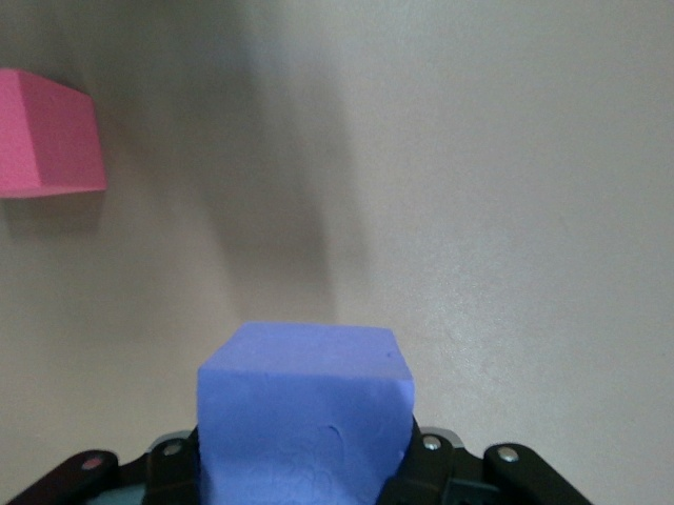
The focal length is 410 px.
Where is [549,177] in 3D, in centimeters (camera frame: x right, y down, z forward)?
(13.1, -4.8, 25.3)

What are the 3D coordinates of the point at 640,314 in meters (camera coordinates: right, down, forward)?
(0.195, 0.039, 0.261)

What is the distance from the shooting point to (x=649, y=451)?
0.896 ft

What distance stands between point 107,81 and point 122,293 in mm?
140

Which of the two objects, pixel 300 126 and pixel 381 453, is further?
pixel 300 126

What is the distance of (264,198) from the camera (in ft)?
0.869

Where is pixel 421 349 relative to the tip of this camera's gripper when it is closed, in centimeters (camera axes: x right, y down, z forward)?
(6.6, 0.4, 10.9)

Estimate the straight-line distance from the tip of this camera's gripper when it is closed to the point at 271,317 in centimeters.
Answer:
11.9

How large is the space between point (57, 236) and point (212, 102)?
0.142 metres

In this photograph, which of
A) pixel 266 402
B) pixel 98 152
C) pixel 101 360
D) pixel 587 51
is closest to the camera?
pixel 266 402

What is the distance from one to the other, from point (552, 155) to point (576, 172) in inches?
0.73

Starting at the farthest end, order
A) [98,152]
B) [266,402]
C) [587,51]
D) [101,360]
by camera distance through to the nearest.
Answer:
[101,360], [98,152], [587,51], [266,402]

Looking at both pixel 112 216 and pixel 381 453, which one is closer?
pixel 381 453

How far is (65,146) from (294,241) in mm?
145

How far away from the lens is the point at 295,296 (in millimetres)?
273

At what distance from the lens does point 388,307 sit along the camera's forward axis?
0.885ft

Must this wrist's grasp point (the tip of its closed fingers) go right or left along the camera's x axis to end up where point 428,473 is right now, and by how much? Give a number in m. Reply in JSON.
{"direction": "right", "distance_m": 0.032}

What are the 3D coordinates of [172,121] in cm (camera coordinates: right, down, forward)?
(-10.8, -8.6, 26.1)

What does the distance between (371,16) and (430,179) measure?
0.105m

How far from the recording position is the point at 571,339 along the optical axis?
26.6cm

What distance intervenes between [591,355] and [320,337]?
21.5cm

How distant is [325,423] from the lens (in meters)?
0.105

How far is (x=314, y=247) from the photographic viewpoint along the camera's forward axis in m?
0.267

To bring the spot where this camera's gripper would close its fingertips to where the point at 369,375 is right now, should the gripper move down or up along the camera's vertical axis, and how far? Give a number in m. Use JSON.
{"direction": "up", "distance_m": 0.028}

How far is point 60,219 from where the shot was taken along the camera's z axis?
0.275 metres

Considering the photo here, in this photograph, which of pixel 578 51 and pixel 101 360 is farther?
pixel 101 360

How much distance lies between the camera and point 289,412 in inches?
4.14
